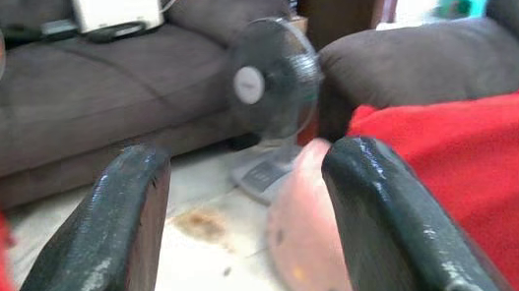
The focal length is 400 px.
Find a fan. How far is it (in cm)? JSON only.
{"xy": [274, 69], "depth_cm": 107.1}
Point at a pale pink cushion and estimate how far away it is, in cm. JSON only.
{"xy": [304, 244], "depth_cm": 90.5}
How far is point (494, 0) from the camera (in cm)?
108.0
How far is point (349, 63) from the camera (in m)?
0.881
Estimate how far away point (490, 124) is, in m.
0.311
